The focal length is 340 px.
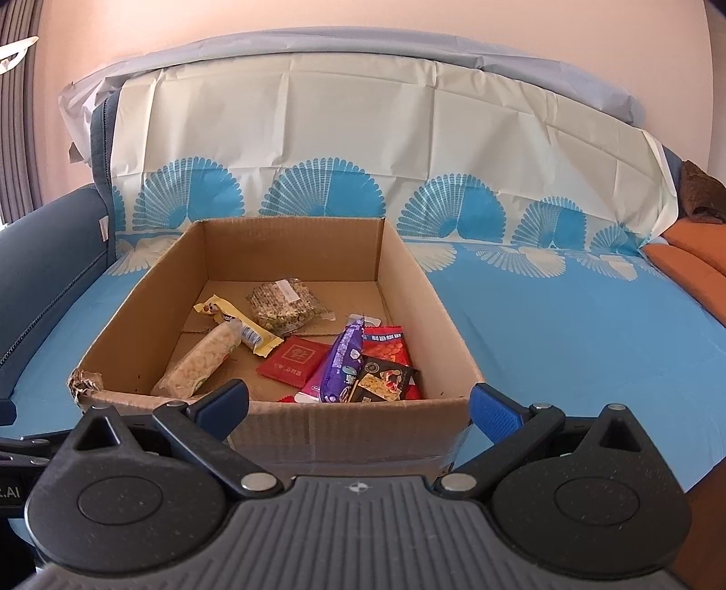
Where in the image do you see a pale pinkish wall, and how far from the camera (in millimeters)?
[363,17], 643 millimeters

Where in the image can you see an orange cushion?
(697,250)

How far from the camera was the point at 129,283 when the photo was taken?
0.529 m

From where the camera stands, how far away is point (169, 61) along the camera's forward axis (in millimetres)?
527

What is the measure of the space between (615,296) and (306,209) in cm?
71.5

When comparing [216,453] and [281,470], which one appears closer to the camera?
[216,453]

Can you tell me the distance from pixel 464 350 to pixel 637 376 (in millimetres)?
395

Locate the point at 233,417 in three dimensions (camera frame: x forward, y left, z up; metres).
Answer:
(0.112, 0.045, -0.041)

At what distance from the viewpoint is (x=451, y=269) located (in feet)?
2.119

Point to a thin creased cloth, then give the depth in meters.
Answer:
(363, 150), 0.666 meters

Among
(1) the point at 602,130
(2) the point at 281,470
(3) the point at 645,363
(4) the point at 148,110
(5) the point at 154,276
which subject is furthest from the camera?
(1) the point at 602,130

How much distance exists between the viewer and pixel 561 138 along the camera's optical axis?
704 millimetres

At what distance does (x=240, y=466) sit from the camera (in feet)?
0.202

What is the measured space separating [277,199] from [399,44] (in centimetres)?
46.8

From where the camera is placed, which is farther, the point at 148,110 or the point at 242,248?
the point at 148,110

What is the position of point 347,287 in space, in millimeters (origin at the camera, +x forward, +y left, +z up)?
(507, 17, 27)

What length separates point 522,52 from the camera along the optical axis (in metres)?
0.680

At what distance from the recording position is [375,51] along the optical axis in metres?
0.608

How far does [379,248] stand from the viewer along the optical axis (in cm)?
49.9

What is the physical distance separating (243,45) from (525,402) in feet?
2.782
